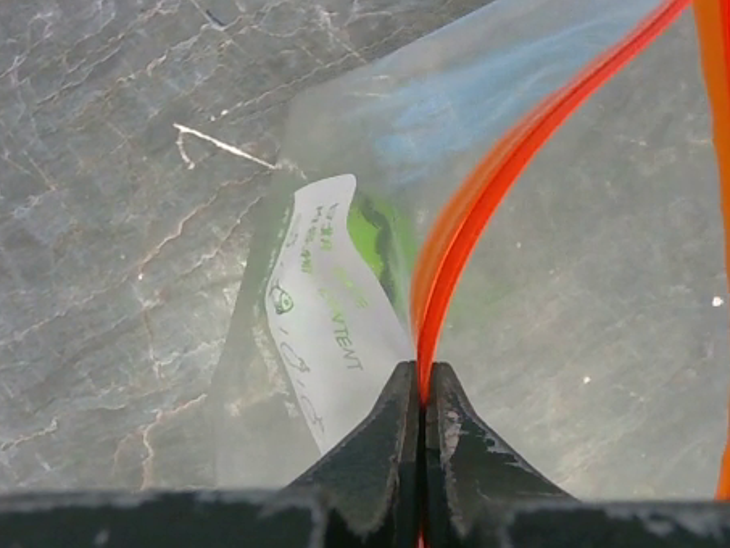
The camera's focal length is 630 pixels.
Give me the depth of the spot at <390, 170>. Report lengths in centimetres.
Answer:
36.2 cm.
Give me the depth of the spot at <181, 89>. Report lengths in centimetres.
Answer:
35.7 cm.
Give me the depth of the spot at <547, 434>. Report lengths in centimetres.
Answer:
38.5 cm.
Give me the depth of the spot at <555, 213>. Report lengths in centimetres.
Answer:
36.8 cm.
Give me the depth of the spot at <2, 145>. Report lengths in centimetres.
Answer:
36.0 cm.
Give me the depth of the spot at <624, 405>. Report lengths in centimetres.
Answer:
38.3 cm.
